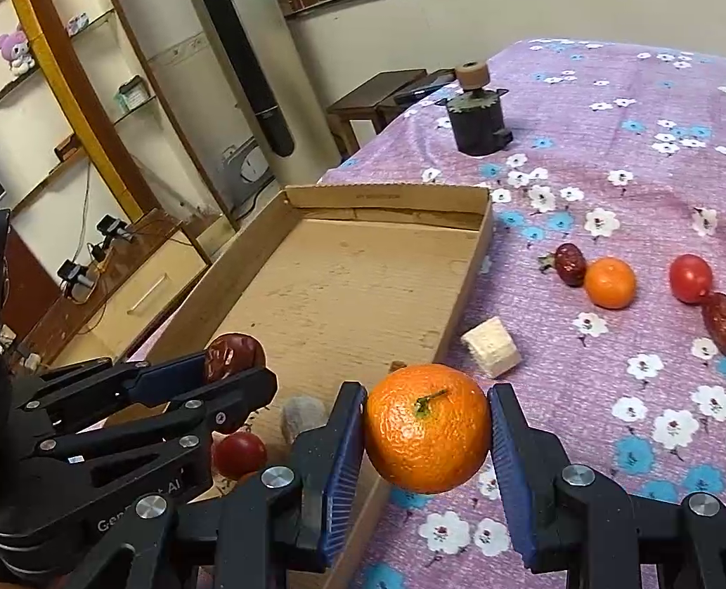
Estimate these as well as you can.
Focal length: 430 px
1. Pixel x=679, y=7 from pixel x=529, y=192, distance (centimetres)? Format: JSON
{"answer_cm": 110.6}
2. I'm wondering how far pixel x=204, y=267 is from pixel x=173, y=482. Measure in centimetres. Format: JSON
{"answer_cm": 181.0}
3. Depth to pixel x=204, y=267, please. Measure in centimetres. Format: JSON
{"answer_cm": 180.5}
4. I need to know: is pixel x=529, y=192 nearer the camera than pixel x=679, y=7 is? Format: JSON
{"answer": true}
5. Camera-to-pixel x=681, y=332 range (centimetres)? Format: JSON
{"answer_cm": 20.7}
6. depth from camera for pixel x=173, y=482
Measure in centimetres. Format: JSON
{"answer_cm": 11.8}
